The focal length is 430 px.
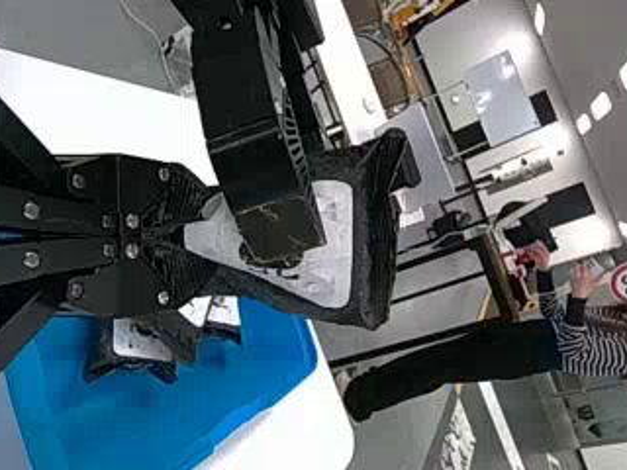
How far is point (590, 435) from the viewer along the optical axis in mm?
6393

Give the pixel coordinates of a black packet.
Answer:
(377, 255)

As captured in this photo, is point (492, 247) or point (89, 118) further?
point (492, 247)

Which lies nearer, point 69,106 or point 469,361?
point 69,106

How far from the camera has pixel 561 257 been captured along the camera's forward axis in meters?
6.479

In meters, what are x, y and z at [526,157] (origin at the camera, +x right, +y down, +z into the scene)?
(3.509, -1.281, 6.734)

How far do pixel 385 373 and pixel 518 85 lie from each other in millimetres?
6316

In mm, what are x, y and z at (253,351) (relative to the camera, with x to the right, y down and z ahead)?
(-76, 150, 555)

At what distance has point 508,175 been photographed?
6887 millimetres

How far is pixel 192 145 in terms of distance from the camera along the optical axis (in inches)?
23.63

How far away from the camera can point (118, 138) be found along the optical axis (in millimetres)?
495

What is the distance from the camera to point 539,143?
21.707 ft

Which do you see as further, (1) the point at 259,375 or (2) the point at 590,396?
(2) the point at 590,396

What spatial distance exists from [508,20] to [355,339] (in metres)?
6.600

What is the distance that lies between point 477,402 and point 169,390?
4.299 meters

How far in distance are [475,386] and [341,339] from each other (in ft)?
8.049

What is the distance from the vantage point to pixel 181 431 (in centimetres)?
38.7

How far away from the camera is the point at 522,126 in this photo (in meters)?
6.676
